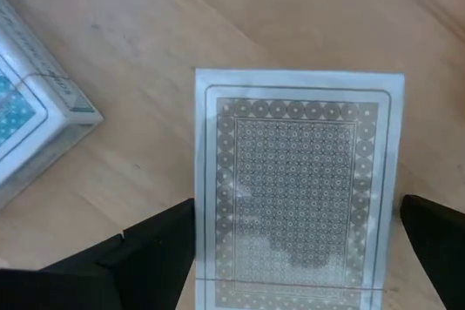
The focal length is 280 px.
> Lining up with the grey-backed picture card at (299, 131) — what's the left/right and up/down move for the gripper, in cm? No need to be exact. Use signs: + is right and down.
(0, -3)
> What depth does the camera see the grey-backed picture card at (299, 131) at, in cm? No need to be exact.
9
